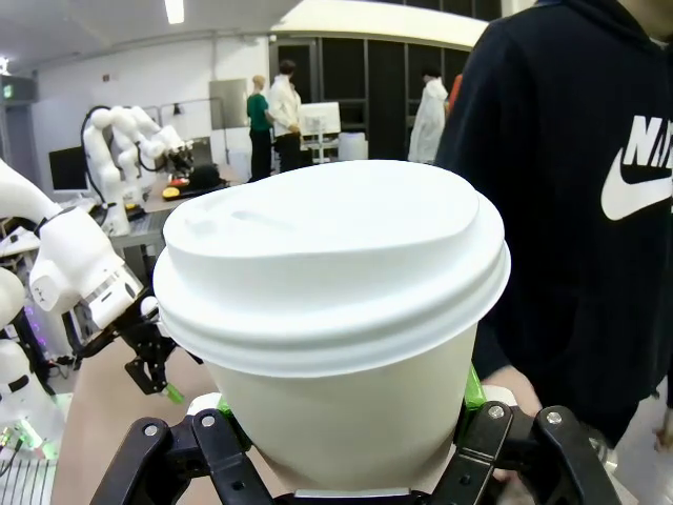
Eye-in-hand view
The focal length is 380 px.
From the lens, the spot at pixel 381,105 is about 6.6m away.
The spot at pixel 346,14 sits 5.7m from the camera.
The depth of the spot at pixel 187,20 exceeds that of the spot at pixel 58,280 by 3.8m.
The actual distance between the spot at pixel 386,53 and the spot at pixel 58,280 is close to 7.1m.
The spot at pixel 64,337 lies at a distance from the spot at pixel 187,20 of about 4.5m.
The segment joining the spot at pixel 310,117 and the spot at pixel 346,14 has a length of 2.6m.
Seen from the camera, the spot at pixel 310,117 lies at a depth of 4.8m.
Looking at the spot at pixel 64,337 and the spot at pixel 386,53, the one further back is the spot at pixel 386,53.
